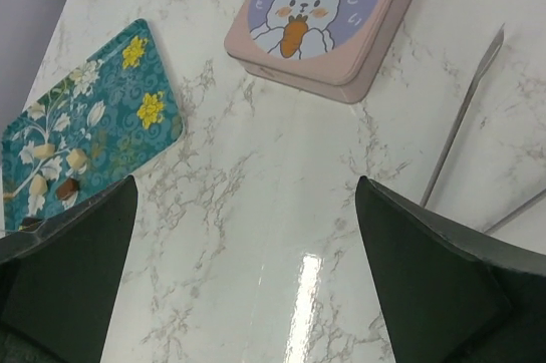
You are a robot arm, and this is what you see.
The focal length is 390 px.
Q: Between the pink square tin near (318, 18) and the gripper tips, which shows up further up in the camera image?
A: The pink square tin near (318, 18)
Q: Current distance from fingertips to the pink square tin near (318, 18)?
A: Approx. 34.0cm
